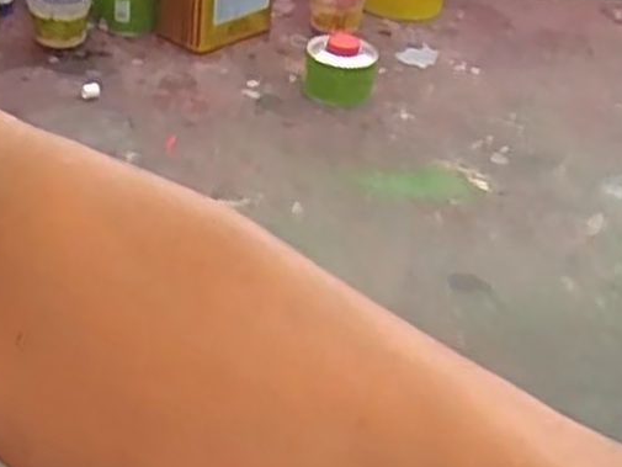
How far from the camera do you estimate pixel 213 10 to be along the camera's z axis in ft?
4.48

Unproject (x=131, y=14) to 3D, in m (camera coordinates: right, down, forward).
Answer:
(-0.266, -0.322, 1.389)

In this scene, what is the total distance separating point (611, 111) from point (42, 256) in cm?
127.8

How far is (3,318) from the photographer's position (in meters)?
0.24

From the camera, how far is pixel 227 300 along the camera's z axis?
231mm

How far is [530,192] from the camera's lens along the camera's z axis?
3.929 feet

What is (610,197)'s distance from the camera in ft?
3.89

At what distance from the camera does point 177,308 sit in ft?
0.75

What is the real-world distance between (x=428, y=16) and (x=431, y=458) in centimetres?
146.0

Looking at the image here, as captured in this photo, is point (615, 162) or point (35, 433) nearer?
point (35, 433)

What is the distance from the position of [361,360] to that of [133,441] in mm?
59

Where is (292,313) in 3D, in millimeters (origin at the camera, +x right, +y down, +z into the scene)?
(-5, 20, 231)

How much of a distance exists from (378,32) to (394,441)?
4.504ft

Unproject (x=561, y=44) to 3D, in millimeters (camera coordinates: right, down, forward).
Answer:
(398, -299, 1537)

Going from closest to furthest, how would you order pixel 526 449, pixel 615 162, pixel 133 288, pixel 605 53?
pixel 526 449, pixel 133 288, pixel 615 162, pixel 605 53

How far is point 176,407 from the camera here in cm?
21.9

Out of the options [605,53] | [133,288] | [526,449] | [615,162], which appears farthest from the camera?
[605,53]

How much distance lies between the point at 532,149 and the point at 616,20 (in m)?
0.51

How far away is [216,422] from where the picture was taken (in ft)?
0.71

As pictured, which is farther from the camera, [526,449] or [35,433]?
[35,433]

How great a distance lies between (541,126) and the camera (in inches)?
53.04

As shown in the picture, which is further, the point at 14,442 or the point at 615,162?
the point at 615,162
